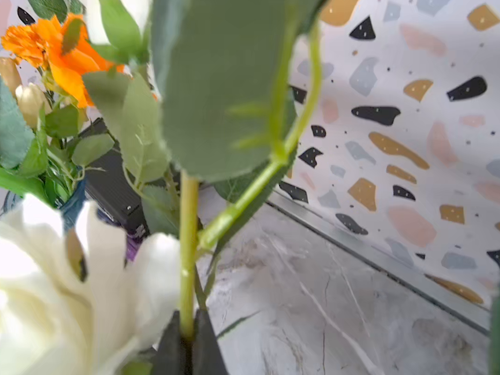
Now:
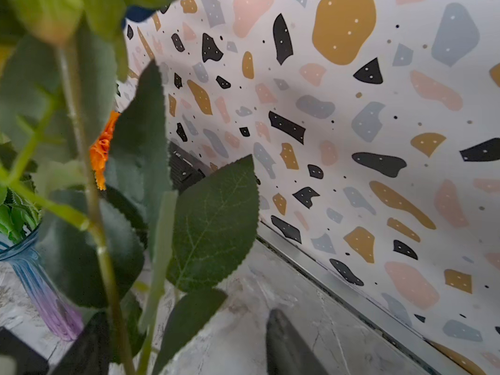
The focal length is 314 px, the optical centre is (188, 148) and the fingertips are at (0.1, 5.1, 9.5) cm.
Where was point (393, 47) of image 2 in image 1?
[383, 5]
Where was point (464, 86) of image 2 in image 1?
[446, 33]
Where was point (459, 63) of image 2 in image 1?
[441, 12]
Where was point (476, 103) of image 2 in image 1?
[457, 47]
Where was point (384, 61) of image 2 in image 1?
[375, 18]
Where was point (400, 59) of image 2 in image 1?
[389, 15]
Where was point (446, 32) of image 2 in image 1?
out of view
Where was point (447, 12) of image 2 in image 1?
out of view
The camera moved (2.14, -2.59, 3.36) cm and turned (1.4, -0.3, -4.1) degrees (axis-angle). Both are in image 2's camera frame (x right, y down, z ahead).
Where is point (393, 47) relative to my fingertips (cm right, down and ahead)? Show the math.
Same point in image 1: (383, 5)
Lens distortion: small, but non-square pixels can throw off triangulation
Depth by eye ≈ 25.5 cm
Right of the camera ≈ 16.8 cm
Down from the camera ≈ -7.6 cm
From the fingertips = (right, down, depth) - fingertips = (16.8, -7.6, 25.5) - (0.1, 5.1, 9.5) = (16.7, -12.7, 16.0) cm
Between the fingers? no
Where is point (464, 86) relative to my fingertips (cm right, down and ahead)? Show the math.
Same point in image 1: (446, 33)
Lens distortion: small, but non-square pixels can throw off triangulation
Depth by eye ≈ 23.2 cm
Right of the camera ≈ 20.5 cm
Down from the camera ≈ -4.3 cm
From the fingertips = (right, down, depth) - fingertips = (20.5, -4.3, 23.2) - (0.1, 5.1, 9.5) = (20.4, -9.4, 13.7) cm
Between the fingers? no
